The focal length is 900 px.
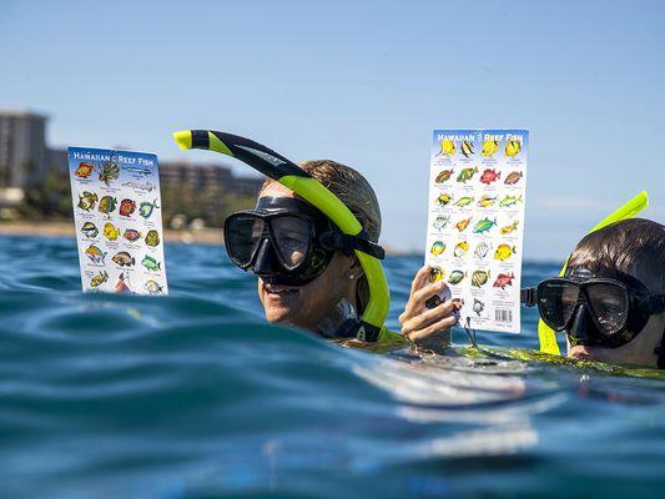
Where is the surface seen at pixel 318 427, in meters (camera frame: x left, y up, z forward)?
(0.04, -0.49, 2.46)

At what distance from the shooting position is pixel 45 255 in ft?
44.2

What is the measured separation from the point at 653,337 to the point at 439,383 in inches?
55.9

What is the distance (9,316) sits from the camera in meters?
3.35

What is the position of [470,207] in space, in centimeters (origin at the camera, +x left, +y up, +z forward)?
(-62, 19, 401)

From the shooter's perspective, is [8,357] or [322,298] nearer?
[8,357]

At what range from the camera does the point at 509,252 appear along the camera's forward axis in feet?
12.8

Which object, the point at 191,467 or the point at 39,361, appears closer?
the point at 191,467

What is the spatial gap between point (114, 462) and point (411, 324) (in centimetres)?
168

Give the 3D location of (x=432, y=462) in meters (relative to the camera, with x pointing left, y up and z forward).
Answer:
(-0.24, -0.52, 2.20)

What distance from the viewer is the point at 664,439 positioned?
2577mm

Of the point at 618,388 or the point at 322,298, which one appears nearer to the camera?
the point at 618,388

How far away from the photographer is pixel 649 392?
128 inches

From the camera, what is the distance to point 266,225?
4.14m

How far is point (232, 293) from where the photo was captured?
28.7 feet

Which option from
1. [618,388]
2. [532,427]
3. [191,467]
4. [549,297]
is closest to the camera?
[191,467]

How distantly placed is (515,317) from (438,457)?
175 centimetres

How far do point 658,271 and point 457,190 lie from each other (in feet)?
3.13

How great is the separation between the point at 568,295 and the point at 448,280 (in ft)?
1.76

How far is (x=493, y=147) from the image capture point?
13.0 feet

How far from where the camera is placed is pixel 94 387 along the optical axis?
2.63m

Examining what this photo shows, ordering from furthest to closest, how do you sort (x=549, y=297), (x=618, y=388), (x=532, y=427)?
1. (x=549, y=297)
2. (x=618, y=388)
3. (x=532, y=427)

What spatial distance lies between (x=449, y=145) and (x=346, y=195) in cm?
62
